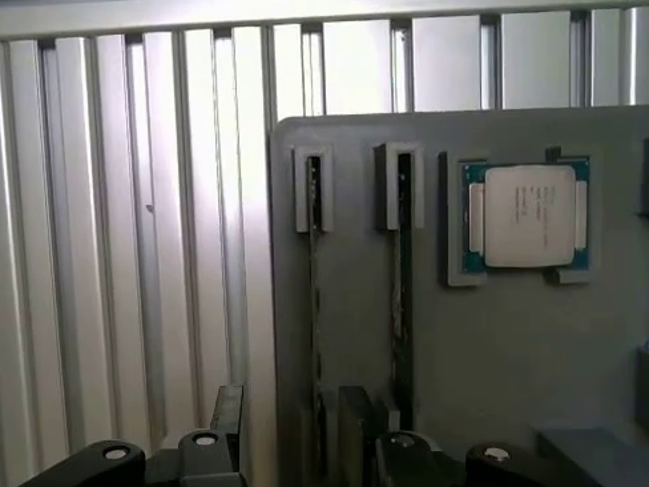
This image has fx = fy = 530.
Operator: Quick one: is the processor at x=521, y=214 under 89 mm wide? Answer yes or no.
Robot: Yes
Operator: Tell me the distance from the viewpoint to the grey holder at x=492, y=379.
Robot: 236 mm
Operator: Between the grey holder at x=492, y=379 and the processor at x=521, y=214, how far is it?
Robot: 76 mm
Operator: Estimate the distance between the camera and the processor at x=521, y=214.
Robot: 217 mm
